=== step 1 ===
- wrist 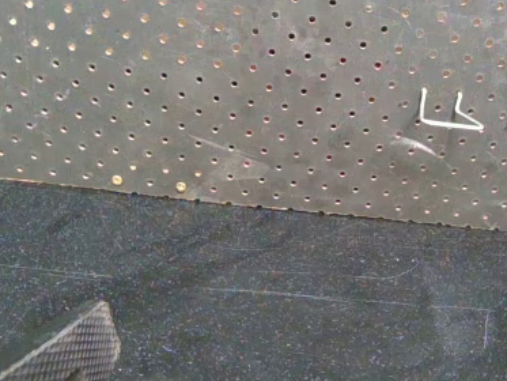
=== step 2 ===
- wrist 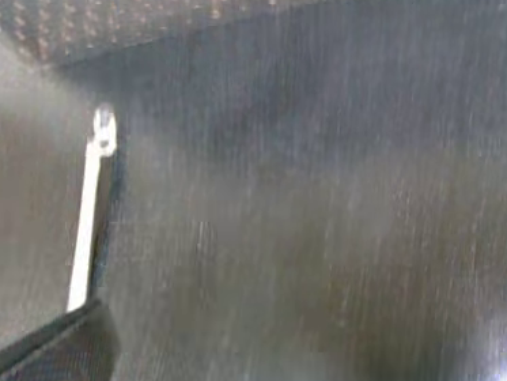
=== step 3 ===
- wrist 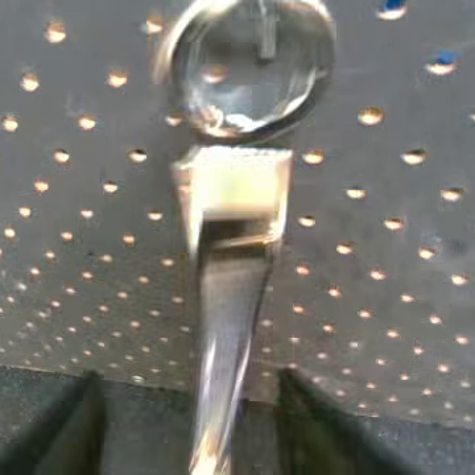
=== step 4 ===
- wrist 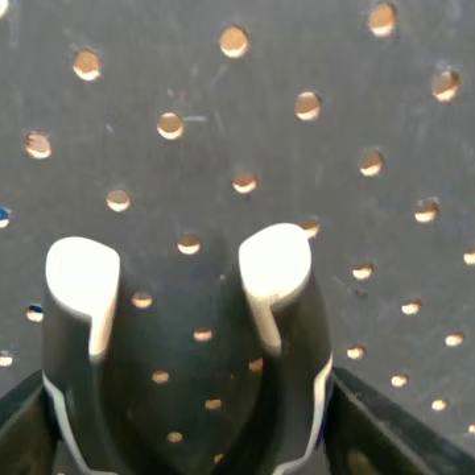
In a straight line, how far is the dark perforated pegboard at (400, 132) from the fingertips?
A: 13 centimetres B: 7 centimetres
B
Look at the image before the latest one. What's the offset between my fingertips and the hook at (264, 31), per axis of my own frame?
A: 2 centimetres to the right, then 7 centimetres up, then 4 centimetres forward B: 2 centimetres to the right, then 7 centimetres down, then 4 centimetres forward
A
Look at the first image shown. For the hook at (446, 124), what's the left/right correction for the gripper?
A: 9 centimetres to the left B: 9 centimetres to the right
B
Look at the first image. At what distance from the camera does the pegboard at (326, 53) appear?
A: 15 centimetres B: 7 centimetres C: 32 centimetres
C
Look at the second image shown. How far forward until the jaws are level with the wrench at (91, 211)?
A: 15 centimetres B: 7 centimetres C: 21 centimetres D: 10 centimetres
C
